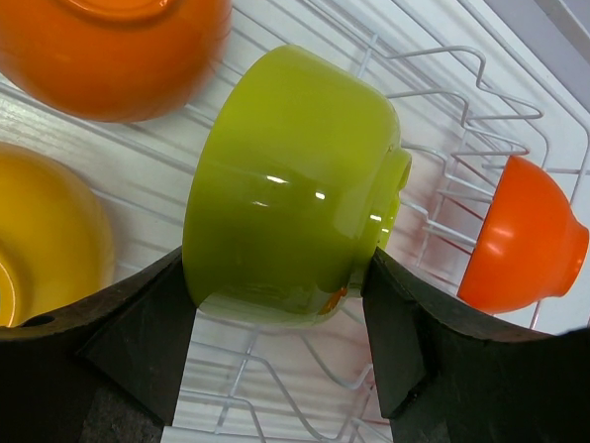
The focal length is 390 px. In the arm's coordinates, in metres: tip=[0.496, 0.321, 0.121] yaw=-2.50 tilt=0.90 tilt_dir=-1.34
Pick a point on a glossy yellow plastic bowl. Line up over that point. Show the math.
Glossy yellow plastic bowl: pixel (41, 237)
Spot straight below the gripper: (280, 251)
Offset right in the image ≈ -0.082 m
Offset up in the image ≈ 0.006 m
Image right, in the arm's axes = (cos(yaw), sin(yaw)) = (cos(-2.50), sin(-2.50)) = (-0.801, -0.598)
Image up, in the arm's axes = (-sin(yaw), cos(yaw)) = (0.598, -0.801)
Move = offset right × image right + offset up × image up = -0.082 × (-0.801, -0.598) + 0.006 × (0.598, -0.801) = (0.069, 0.044) m
New position = tip + move = (0.496, 0.321) + (0.069, 0.044) = (0.565, 0.365) m
Distance to move = √(0.069² + 0.044²) = 0.082 m
Lined up before the move (within 0.02 m)? 0.082 ≥ 0.02, so no
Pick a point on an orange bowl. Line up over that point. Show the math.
Orange bowl: pixel (531, 249)
Spot straight below the gripper: (280, 251)
Offset right in the image ≈ 0.160 m
Offset up in the image ≈ -0.013 m
Image right, in the arm's axes = (cos(yaw), sin(yaw)) = (cos(-2.50), sin(-2.50)) = (-0.801, -0.598)
Image up, in the arm's axes = (-sin(yaw), cos(yaw)) = (0.598, -0.801)
Move = offset right × image right + offset up × image up = 0.160 × (-0.801, -0.598) + (-0.013) × (0.598, -0.801) = (-0.136, -0.085) m
New position = tip + move = (0.496, 0.321) + (-0.136, -0.085) = (0.360, 0.236) m
Distance to move = √((-0.136)² + (-0.085)²) = 0.160 m
Lined up before the move (within 0.02 m)? 0.160 ≥ 0.02, so no
